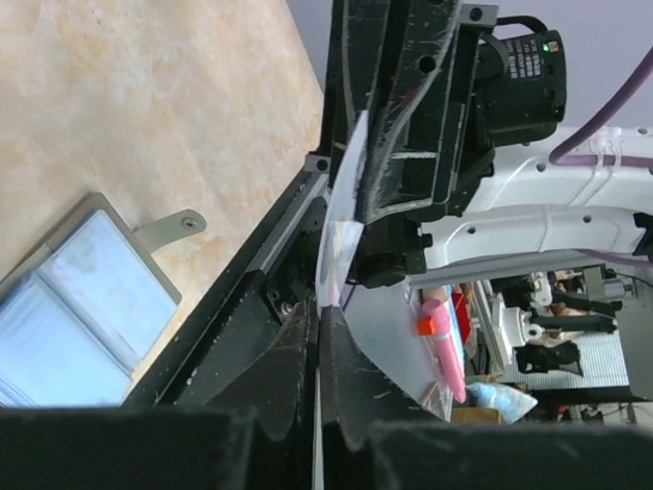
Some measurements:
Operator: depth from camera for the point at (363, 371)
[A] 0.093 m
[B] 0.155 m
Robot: [A]
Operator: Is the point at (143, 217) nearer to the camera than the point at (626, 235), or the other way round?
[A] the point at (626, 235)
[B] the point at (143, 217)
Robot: [B]
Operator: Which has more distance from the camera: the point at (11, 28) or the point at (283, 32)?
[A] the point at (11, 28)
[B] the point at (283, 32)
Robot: [B]
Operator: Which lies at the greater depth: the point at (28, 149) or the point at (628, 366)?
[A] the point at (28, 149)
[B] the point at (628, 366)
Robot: [B]
